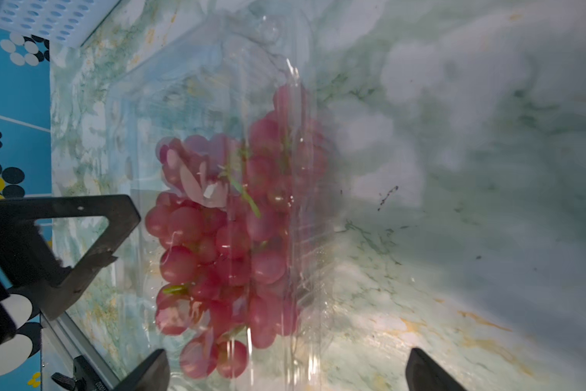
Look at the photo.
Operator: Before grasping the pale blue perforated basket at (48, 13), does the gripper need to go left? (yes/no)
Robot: yes
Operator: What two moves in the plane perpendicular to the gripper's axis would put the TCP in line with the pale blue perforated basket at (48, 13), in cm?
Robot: 25.3 cm to the left, then 14.6 cm up
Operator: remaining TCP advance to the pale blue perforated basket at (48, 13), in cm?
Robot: 27.2 cm
